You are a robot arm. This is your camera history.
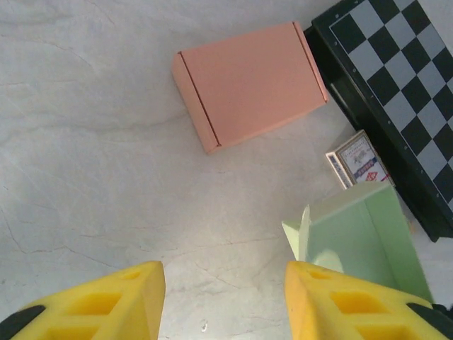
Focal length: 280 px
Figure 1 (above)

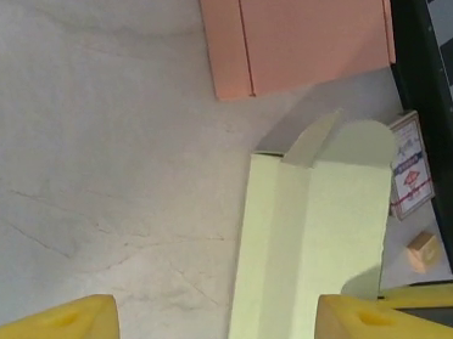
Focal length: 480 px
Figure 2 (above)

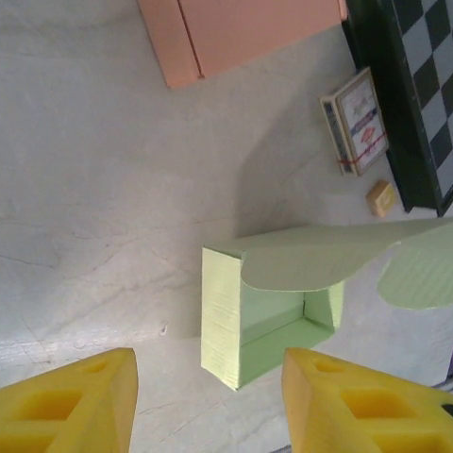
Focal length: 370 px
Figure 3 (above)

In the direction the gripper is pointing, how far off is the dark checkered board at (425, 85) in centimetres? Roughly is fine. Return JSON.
{"value_cm": 33}
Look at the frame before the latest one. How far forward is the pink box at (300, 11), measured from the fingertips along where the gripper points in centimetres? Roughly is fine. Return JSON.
{"value_cm": 27}
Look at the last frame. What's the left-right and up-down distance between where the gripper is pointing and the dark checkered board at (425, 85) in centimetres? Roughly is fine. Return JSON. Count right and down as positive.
{"right_cm": 22, "down_cm": -4}
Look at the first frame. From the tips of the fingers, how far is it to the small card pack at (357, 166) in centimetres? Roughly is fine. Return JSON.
{"value_cm": 31}
